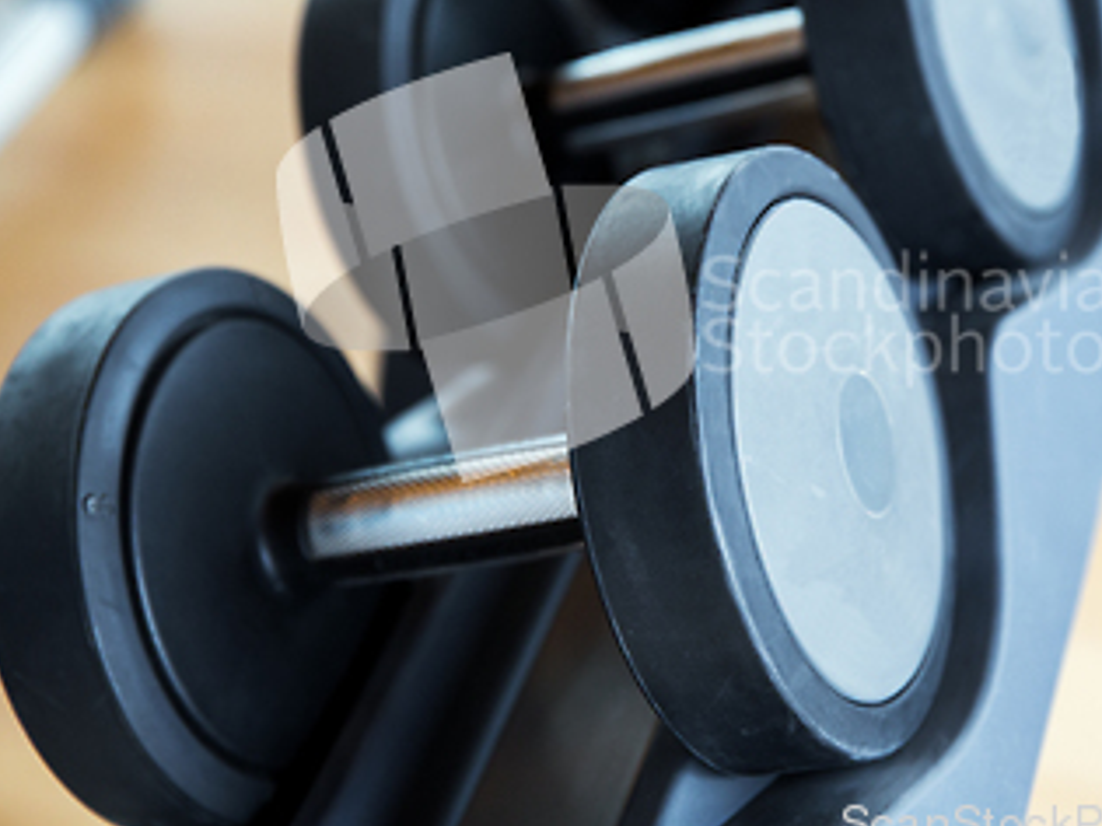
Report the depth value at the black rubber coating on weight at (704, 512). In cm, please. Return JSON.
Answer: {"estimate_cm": 51.3}
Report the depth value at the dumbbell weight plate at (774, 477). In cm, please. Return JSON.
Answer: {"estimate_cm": 53.8}
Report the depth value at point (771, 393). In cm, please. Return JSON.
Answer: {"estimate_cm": 54.3}
